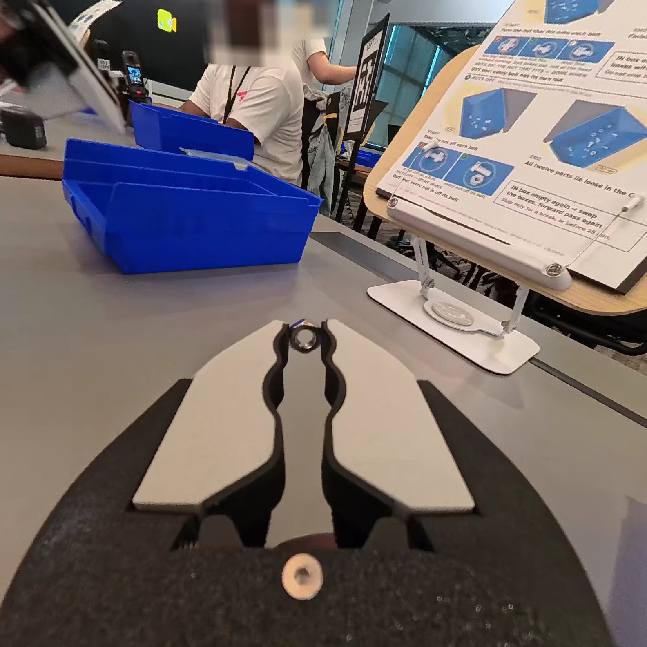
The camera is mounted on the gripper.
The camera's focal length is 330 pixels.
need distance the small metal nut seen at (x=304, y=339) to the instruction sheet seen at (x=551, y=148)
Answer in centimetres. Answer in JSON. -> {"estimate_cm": 37.2}
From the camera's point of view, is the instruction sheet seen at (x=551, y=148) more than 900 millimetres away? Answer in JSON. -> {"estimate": false}
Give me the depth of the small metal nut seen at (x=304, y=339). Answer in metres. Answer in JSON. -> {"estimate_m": 0.143}
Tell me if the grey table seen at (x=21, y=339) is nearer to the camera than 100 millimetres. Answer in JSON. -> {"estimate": false}
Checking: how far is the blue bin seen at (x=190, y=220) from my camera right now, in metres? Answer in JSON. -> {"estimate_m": 0.384}
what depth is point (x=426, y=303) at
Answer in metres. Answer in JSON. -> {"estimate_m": 0.511}
